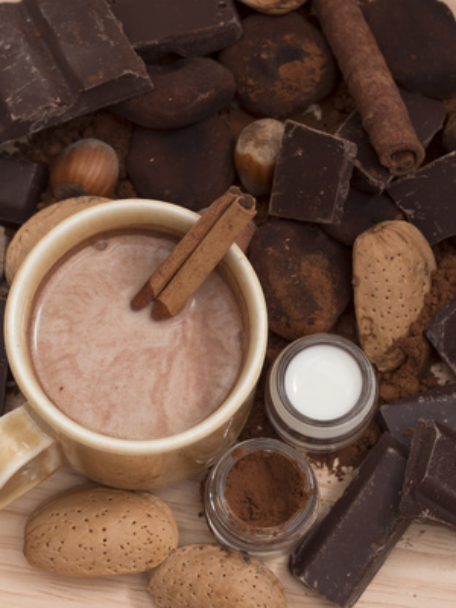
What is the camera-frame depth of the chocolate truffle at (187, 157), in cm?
50.9
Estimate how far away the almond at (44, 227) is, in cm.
50.2
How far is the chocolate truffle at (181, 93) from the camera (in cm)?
50.3
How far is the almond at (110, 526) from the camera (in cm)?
48.2
